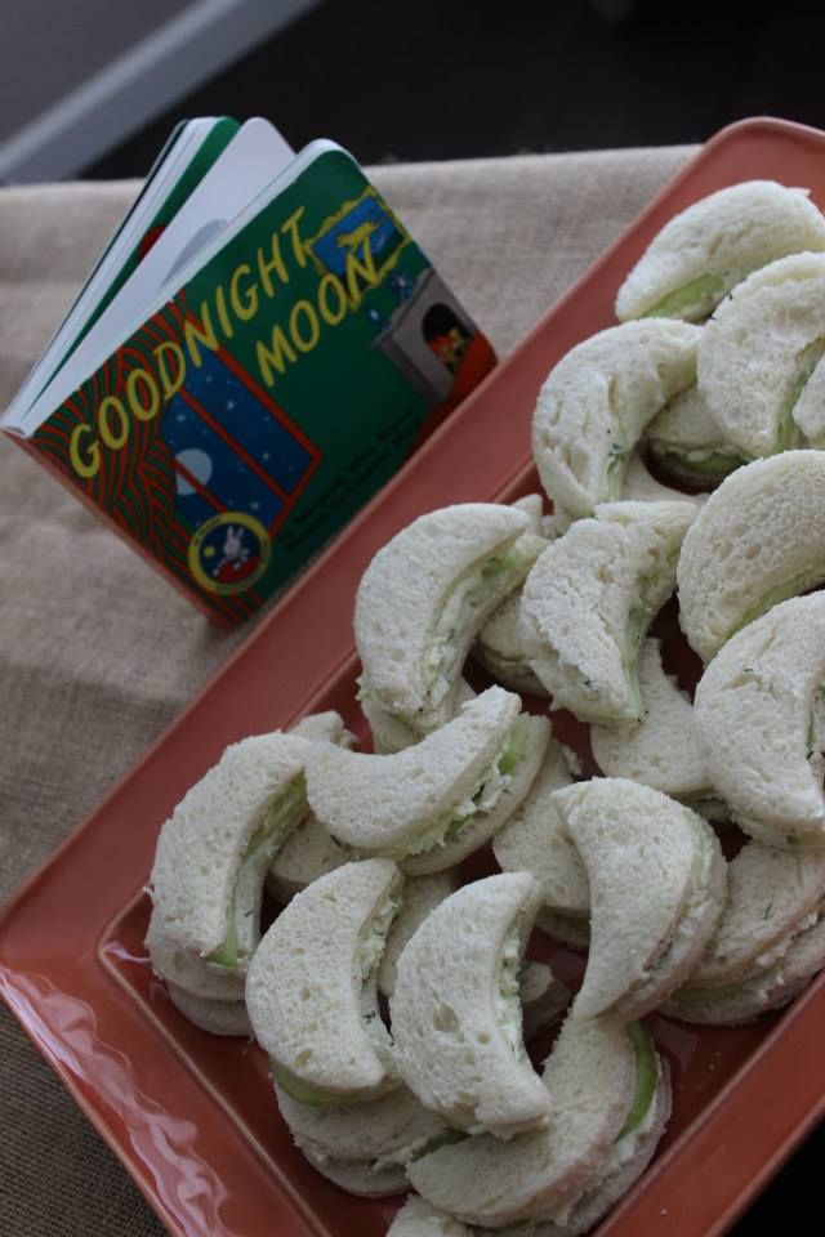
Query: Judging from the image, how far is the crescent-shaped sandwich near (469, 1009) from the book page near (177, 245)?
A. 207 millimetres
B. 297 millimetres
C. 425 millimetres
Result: B.
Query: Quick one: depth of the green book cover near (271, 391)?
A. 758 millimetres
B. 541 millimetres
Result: A.
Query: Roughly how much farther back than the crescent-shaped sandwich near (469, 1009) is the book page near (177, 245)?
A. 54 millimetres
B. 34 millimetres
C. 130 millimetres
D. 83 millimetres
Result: C.
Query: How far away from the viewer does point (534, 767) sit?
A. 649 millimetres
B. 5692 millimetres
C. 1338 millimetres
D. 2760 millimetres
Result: A.
